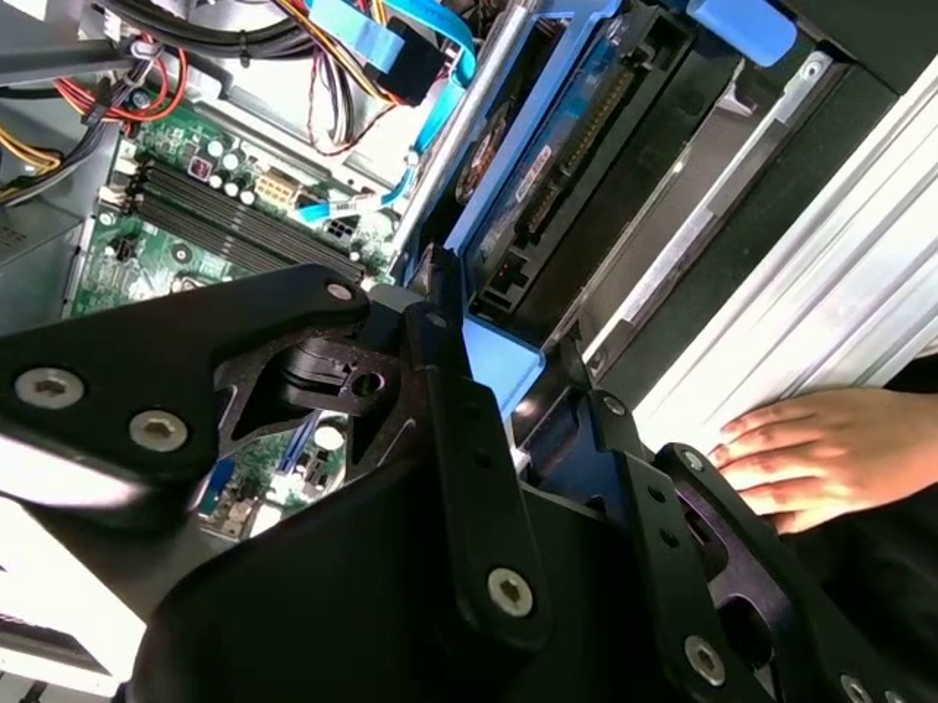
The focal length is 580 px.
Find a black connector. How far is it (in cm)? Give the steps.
Pixel: (418, 65)
Edge pixels: (386, 90), (422, 37)
Span in the image = √((422 − 386)² + (90 − 37)²) = 64 px
Physical span ≈ 1.4 cm
Depth = focal length × physical span ÷ span in the image = 580 × 1.4 ÷ 64 = 12.7 cm
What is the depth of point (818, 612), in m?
0.09
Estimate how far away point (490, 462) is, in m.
0.08
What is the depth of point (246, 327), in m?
0.09
